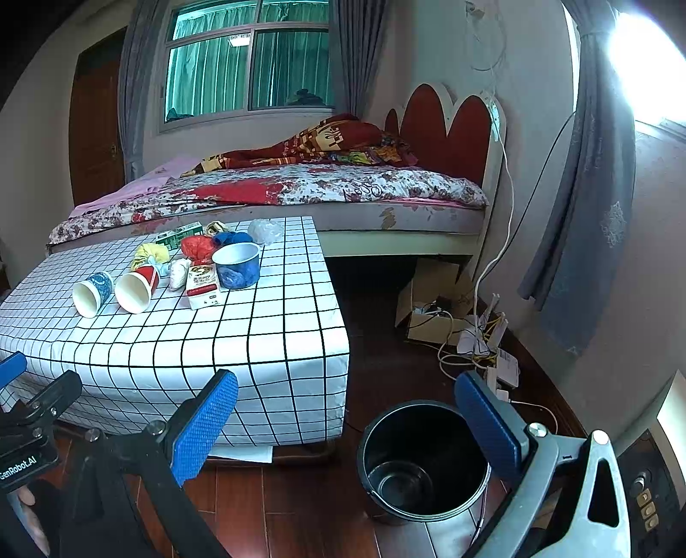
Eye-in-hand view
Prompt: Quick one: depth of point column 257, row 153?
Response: 1.529 metres.

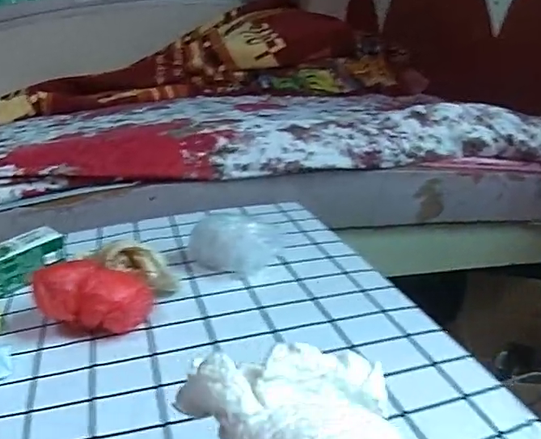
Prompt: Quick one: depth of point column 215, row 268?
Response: 0.460 metres.

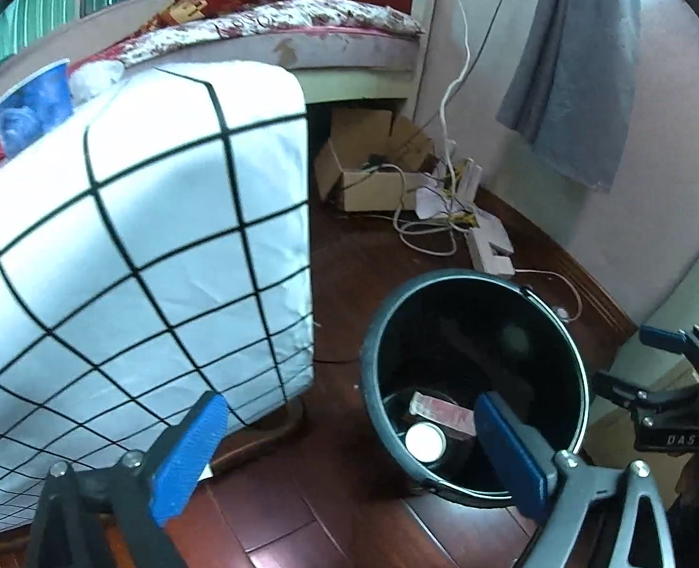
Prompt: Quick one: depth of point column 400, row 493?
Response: 0.360 metres.

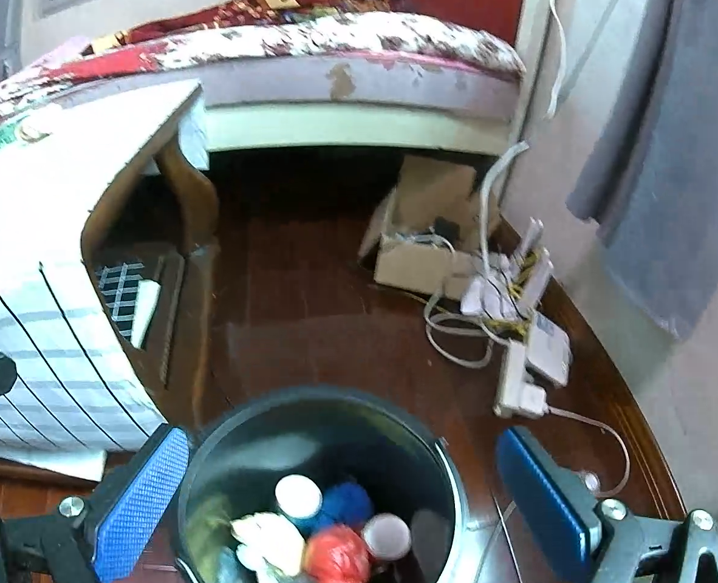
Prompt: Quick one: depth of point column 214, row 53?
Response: 0.570 metres.

